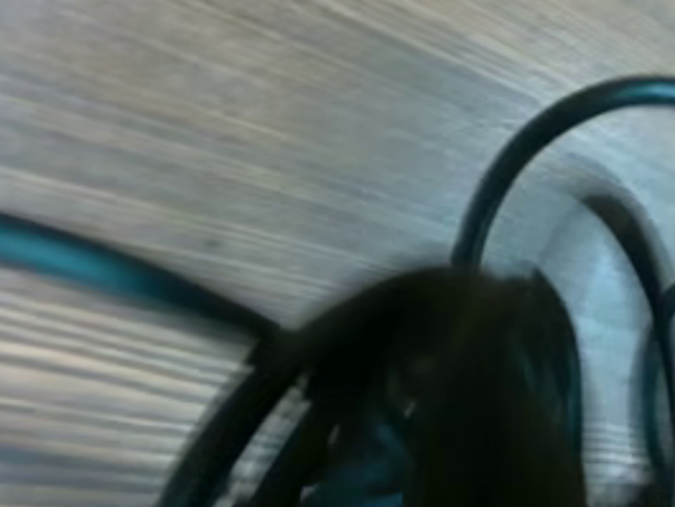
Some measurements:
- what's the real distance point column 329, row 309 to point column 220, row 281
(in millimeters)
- 40 mm
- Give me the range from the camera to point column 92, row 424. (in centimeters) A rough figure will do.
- 30 cm
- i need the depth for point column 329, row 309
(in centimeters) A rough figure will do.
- 31 cm
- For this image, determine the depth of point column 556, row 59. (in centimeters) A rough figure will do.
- 32 cm
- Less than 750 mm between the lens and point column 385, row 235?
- Yep
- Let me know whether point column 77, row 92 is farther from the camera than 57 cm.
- Nope
